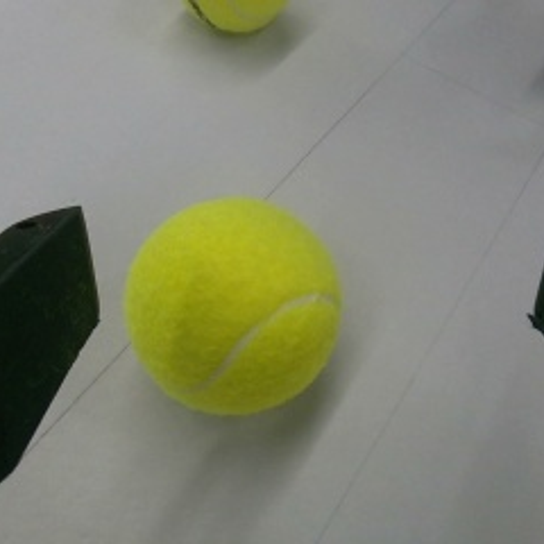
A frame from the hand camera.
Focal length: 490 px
required jaw opening for the yellow tennis ball at column 234, row 295 - 0.060 meters.
depth of the yellow tennis ball at column 234, row 295 - 0.125 meters.
